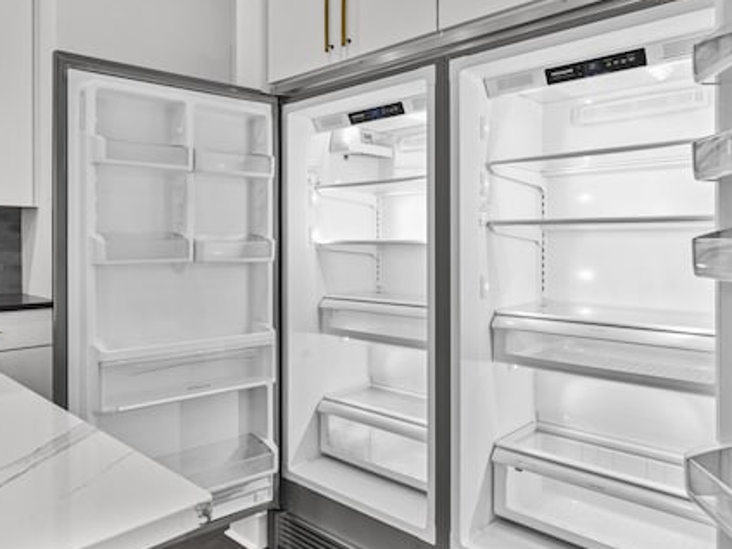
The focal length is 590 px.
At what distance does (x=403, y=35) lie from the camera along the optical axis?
1.77 m

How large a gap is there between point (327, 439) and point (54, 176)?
141 cm

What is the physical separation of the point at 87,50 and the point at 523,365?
2.25 meters

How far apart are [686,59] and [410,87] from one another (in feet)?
2.56

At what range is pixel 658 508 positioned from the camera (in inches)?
57.8

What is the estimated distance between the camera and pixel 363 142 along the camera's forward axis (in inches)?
90.5

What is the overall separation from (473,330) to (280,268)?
0.87 metres

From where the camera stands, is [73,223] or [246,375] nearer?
[73,223]

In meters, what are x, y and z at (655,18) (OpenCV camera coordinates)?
(0.66, -0.59, 1.32)

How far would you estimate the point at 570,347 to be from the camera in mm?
1665

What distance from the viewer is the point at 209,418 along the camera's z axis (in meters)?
2.24

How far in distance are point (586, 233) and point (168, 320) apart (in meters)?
1.44

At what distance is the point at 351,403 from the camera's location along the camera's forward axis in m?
2.29

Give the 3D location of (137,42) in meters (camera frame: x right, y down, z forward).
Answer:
(-1.07, -1.09, 2.68)

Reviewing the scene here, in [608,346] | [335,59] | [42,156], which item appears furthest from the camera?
[42,156]

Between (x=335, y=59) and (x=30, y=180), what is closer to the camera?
(x=335, y=59)

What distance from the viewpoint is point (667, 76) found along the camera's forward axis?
1600 mm

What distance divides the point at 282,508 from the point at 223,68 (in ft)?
7.12

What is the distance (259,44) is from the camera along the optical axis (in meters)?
2.27

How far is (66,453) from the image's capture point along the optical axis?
84cm

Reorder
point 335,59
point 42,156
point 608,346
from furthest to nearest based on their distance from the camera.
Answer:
point 42,156 → point 335,59 → point 608,346

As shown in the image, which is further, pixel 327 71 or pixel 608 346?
pixel 327 71

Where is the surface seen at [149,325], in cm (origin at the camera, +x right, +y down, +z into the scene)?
(-74, 17, 200)
